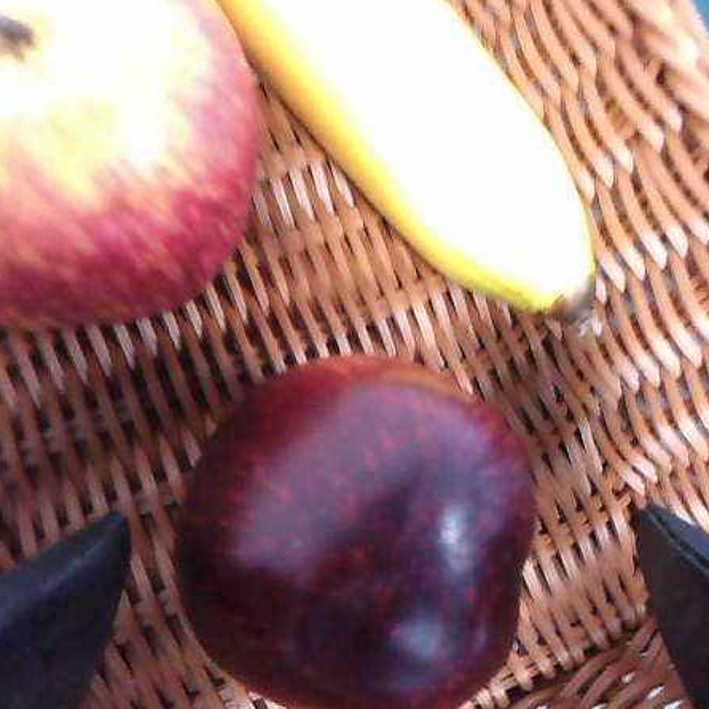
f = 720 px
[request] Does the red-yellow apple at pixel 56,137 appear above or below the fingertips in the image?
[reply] In the image, the red-yellow apple at pixel 56,137 is above the fingertips.
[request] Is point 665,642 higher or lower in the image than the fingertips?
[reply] In the image, point 665,642 appears lower than the fingertips.
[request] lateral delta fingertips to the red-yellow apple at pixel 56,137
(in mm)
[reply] To line the gripper up with the red-yellow apple at pixel 56,137, it needs to move 48 millimeters to the left.
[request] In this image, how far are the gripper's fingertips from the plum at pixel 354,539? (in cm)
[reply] The gap between the jaw tips and the plum at pixel 354,539 is about 1.8 centimeters.
